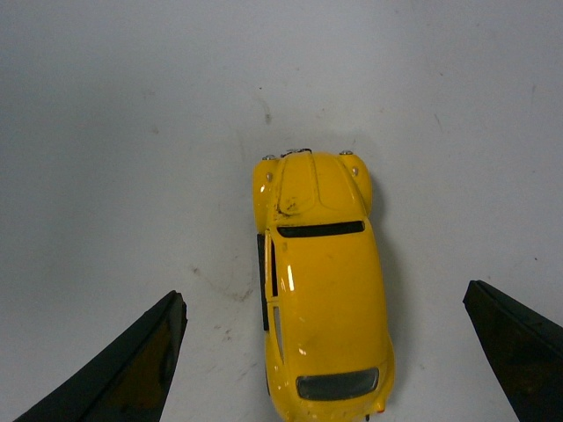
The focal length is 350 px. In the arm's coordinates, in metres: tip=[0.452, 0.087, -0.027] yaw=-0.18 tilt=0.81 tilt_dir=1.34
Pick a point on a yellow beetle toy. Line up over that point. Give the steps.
Yellow beetle toy: pixel (321, 291)
Where the gripper would land: (304, 295)
Error right in the picture ≈ 0.006 m
Error up in the picture ≈ 0.001 m
Picture right, in the arm's axes = (cos(yaw), sin(yaw)) = (cos(-0.18), sin(-0.18)) = (0.984, -0.179)
Picture up, in the arm's axes = (-sin(yaw), cos(yaw)) = (0.179, 0.984)
Move = error right × picture right + error up × picture up = 0.006 × (0.984, -0.179) + 0.001 × (0.179, 0.984) = (0.006, 0.000) m
New position = tip + move = (0.452, 0.087) + (0.006, 0.000) = (0.458, 0.087) m
Distance to move = √(0.006² + 0.000²) = 0.006 m
Lined up before moving (within 0.02 m)? 0.006 < 0.02, so yes
